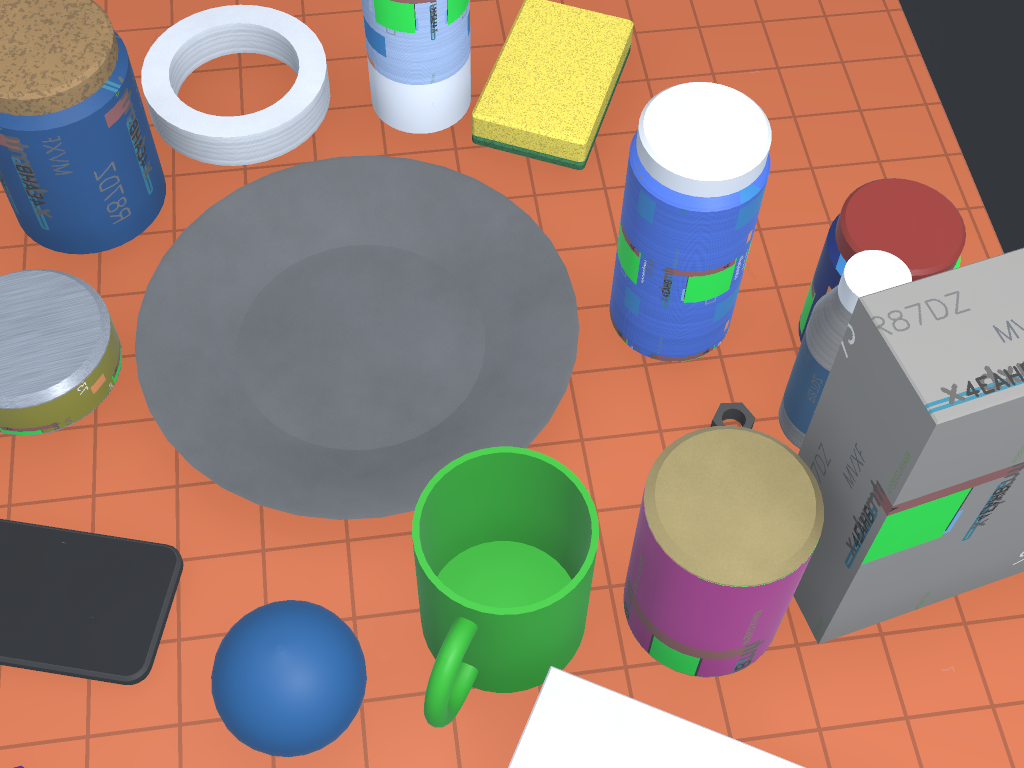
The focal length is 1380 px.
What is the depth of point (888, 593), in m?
0.619
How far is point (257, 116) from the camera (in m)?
0.788
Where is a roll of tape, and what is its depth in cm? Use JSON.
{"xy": [244, 130], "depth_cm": 78.2}
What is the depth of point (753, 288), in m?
0.758
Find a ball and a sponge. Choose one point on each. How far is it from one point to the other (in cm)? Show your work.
Ball: at (288, 678), depth ≈ 56.7 cm
Sponge: at (552, 83), depth ≈ 80.5 cm
Offset in the image plane ≈ 31.8 cm
Depth offset = 80.5 - 56.7 = 23.8 cm
Distance = sqrt(offset in the image plane^2 + depth offset^2) = sqrt(31.8^2 + 23.8^2) = 39.7 cm
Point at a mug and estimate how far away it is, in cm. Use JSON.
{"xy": [501, 558], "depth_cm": 66.4}
